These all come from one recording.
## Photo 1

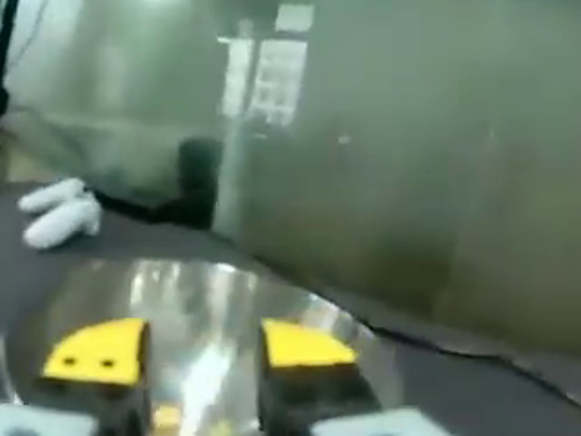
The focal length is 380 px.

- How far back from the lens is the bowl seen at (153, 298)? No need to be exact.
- 242 mm
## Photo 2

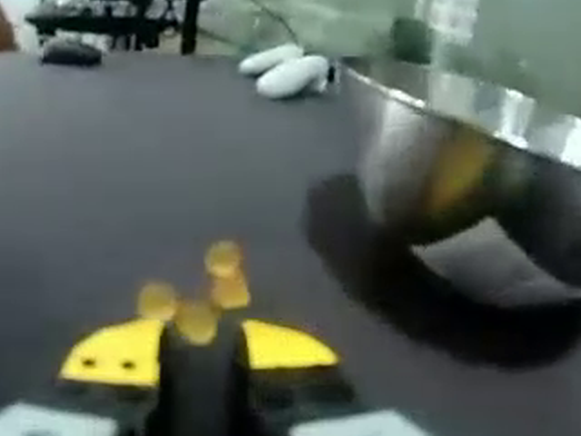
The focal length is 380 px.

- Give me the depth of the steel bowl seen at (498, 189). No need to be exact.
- 104 mm
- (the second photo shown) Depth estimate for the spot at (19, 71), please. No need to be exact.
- 379 mm
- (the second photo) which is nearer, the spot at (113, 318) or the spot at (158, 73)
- the spot at (113, 318)
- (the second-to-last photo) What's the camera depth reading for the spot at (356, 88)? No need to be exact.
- 507 mm
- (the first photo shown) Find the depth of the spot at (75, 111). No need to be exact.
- 901 mm
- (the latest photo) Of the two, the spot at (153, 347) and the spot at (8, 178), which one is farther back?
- the spot at (8, 178)
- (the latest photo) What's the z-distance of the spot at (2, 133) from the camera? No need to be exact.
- 224 mm
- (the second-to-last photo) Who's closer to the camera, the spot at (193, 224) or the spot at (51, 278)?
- the spot at (51, 278)
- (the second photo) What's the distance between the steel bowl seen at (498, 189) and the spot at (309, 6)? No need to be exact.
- 886 mm
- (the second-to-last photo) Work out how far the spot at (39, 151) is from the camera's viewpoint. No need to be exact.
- 1052 mm
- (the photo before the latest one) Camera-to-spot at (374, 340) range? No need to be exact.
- 221 mm
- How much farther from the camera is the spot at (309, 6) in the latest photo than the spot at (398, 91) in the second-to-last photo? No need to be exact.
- 358 mm
